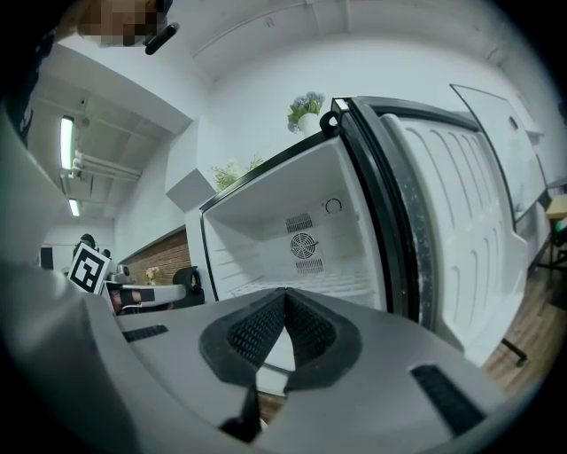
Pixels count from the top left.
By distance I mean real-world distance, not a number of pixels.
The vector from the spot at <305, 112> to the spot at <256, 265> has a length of 54.0 centimeters.
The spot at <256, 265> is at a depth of 44.9 centimeters.
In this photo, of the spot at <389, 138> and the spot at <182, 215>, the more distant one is the spot at <182, 215>.
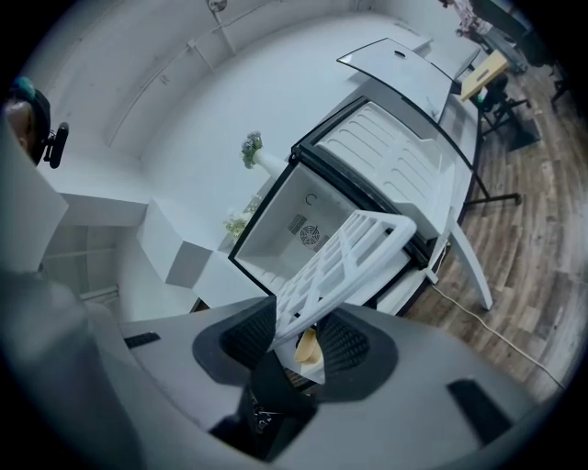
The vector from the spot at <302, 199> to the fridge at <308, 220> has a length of 8.9 centimeters.
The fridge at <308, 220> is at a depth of 56.7 centimeters.
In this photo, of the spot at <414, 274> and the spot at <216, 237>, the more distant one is the spot at <216, 237>.
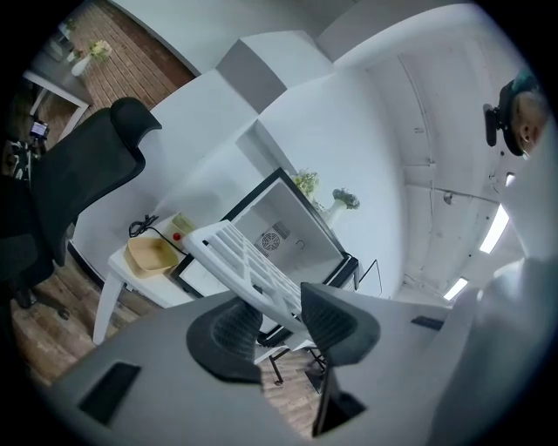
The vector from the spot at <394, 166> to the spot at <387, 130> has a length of 43.2 centimeters.
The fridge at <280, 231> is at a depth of 58.4 centimeters.
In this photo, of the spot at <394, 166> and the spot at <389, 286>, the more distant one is the spot at <389, 286>.
